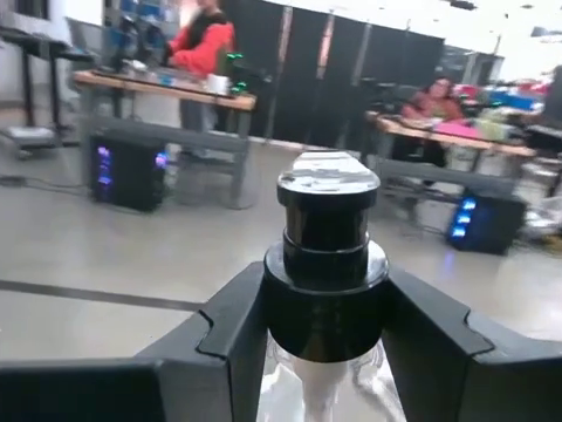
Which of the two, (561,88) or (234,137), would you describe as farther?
(561,88)

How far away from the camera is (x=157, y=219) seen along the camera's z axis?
269.0 cm

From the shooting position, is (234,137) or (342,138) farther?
(342,138)

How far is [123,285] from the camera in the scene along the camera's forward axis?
1969 millimetres

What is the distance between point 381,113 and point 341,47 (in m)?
1.38

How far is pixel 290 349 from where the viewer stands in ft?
0.29

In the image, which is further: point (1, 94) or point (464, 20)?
point (1, 94)

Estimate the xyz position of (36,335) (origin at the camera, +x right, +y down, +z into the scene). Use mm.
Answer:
(-1003, 513, 1571)

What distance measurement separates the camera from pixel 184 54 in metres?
2.91

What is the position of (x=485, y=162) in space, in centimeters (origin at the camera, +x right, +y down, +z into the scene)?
(182.5, -43.4, 332.3)

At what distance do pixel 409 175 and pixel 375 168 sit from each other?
0.953ft

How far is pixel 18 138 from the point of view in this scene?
3.15 metres

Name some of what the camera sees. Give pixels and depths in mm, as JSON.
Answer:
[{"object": "bottle", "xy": [327, 223], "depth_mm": 79}]

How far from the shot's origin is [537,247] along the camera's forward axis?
11.412 feet

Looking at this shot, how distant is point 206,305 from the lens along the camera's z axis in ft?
0.25

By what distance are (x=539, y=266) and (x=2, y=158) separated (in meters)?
4.51

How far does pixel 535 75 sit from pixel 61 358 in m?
4.96

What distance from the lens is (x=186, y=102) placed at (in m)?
2.91
